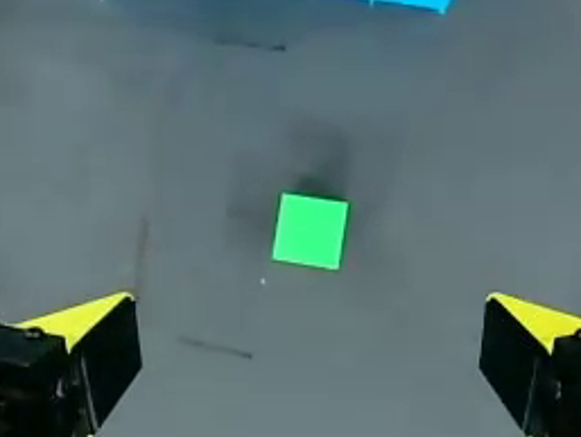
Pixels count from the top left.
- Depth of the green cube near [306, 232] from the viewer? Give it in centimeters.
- About 20.7 centimeters from the camera.
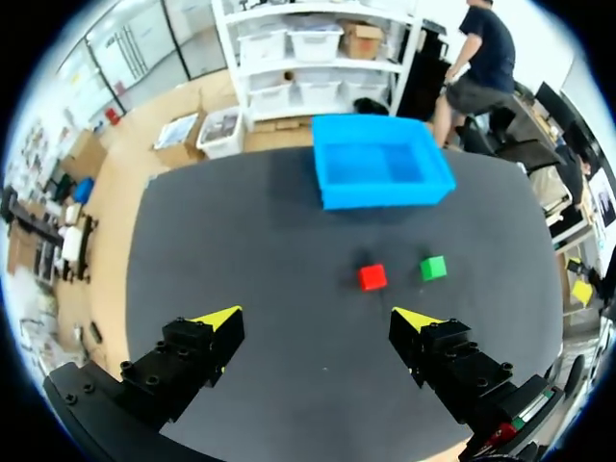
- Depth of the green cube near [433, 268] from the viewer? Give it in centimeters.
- About 26.9 centimeters from the camera.
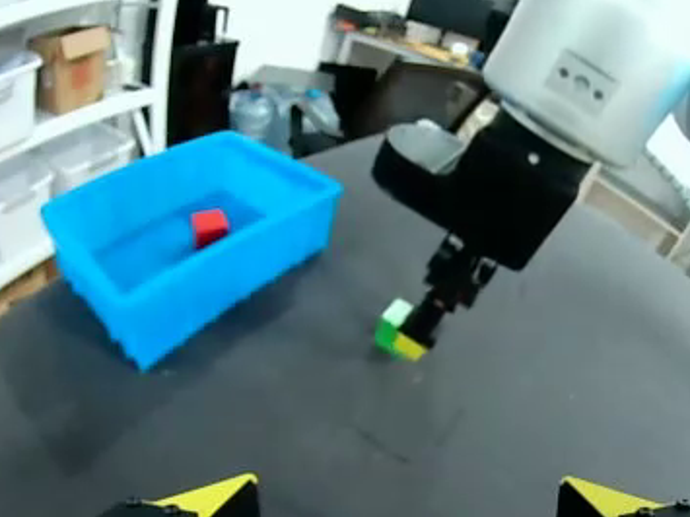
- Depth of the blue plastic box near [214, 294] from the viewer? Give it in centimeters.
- About 29.8 centimeters from the camera.
